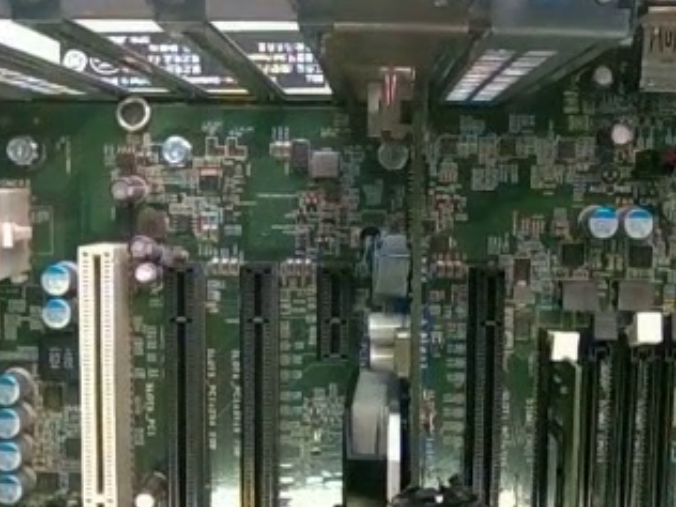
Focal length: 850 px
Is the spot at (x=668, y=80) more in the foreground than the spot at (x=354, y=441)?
no
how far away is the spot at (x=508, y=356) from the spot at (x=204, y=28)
13.6 centimeters
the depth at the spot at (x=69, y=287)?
22.8 centimeters
